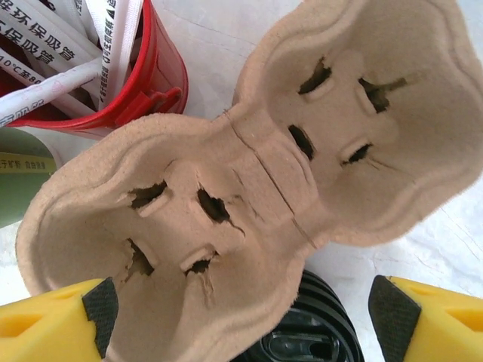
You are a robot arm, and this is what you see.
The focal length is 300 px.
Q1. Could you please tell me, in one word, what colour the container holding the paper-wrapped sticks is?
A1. Red

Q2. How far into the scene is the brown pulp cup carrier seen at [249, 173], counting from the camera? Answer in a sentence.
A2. It's 12.0 cm away.

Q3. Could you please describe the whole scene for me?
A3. A brown molded pulp cup carrier with two cup wells lies across a light surface. A red container full of paper-wrapped straws and part of a green object are at the left, and a shiny black ridged object is partly hidden below the carrier. Two yellow gripper fingertips with dark pads show at the lower corners.

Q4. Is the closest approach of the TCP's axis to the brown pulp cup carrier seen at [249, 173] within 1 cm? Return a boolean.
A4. false

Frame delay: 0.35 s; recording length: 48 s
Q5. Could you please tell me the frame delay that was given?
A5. 0.35 s

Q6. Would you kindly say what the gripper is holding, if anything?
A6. The gripper is open and does not appear to be holding anything.

